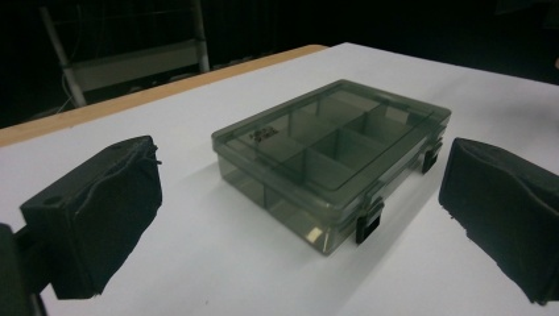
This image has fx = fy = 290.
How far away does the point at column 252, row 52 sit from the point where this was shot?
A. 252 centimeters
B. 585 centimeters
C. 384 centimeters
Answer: A
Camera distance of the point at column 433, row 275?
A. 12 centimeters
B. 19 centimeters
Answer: B
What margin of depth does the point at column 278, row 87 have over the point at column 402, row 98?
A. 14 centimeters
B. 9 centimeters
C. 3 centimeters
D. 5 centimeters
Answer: A
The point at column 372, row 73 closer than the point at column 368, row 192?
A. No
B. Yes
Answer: A
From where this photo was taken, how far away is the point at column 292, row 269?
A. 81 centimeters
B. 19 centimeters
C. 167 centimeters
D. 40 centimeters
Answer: B
